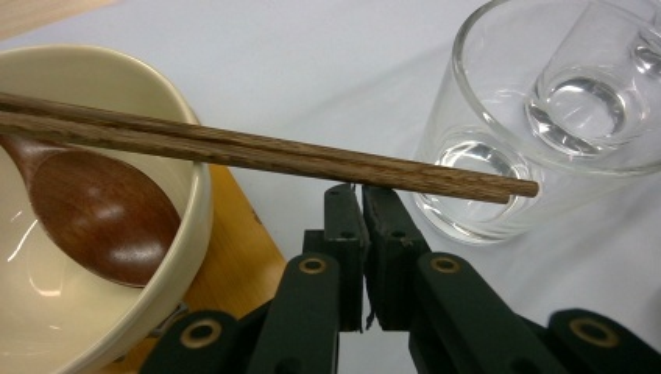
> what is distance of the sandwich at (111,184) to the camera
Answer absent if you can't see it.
absent
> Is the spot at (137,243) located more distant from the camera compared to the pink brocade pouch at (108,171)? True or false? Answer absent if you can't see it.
absent
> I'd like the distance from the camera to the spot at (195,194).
100 millimetres
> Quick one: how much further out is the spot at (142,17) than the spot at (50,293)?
90 millimetres
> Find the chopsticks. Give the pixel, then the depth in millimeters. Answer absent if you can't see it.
(265,153), 91 millimetres
